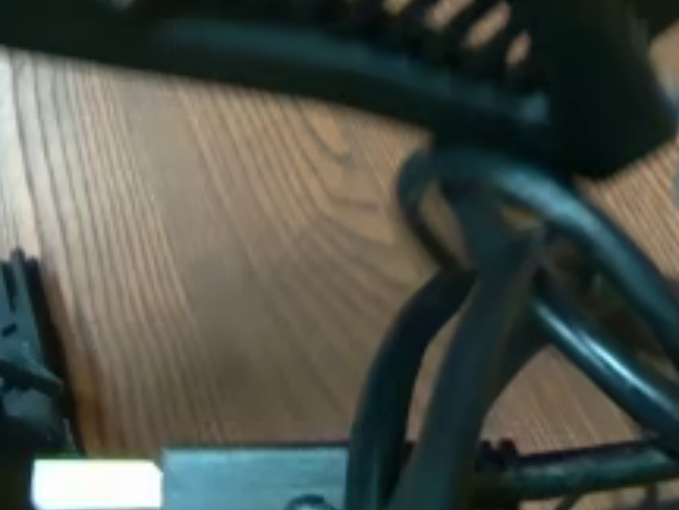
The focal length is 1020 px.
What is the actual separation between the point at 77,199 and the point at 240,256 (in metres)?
0.136

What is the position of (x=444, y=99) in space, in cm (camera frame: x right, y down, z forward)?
(1.2, -1.8, 11.7)

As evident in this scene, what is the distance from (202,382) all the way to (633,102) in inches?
18.57

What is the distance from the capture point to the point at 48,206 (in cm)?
67.0

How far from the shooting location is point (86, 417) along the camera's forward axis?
586mm

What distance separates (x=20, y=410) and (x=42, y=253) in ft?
0.418

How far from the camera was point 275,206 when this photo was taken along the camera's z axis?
0.598 metres

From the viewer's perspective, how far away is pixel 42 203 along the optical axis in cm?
67.4

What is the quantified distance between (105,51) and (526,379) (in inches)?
16.04

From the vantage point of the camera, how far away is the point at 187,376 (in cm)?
57.0

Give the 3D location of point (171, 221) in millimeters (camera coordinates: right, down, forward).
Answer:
(-101, -21, 623)

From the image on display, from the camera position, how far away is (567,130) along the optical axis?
118mm

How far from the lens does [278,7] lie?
0.115 meters

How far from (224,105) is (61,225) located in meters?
0.129

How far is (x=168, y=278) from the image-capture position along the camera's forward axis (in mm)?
605

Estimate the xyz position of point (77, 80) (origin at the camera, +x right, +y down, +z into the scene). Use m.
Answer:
(-0.182, -0.123, 0.714)

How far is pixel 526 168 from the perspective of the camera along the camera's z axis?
122 millimetres
